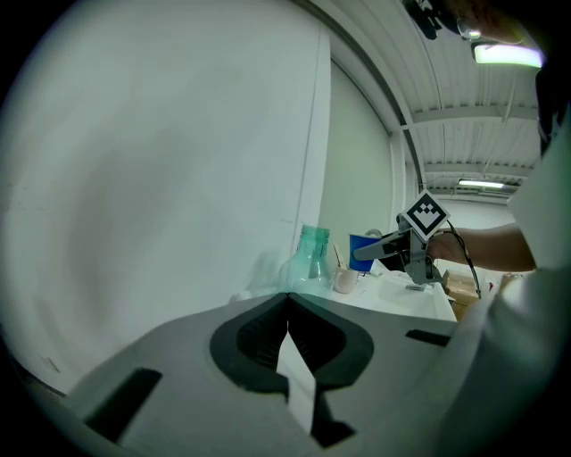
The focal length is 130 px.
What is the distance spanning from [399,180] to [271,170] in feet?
6.319

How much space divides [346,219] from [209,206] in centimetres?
75.8

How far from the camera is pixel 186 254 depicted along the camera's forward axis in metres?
0.244

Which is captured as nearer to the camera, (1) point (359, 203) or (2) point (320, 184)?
(2) point (320, 184)

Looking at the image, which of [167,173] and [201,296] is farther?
[201,296]

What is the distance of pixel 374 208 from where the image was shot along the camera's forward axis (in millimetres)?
1090

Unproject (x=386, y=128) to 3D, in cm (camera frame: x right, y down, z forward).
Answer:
(143.1, -141.1, 137.8)

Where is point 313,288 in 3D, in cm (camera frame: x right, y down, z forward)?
(5.7, 12.5, 25.7)

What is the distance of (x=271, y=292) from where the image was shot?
345mm

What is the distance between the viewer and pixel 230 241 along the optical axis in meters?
0.297

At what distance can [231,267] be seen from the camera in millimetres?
302

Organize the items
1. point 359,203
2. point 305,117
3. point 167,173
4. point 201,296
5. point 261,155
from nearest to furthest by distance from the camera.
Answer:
point 167,173 → point 201,296 → point 261,155 → point 305,117 → point 359,203

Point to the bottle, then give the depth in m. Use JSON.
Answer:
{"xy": [310, 259], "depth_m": 0.267}

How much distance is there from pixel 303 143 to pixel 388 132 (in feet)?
6.934

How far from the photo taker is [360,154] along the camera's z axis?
0.872 metres

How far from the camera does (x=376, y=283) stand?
0.639m

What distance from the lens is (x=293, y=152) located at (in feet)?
1.204

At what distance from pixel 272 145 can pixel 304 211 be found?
0.209 m
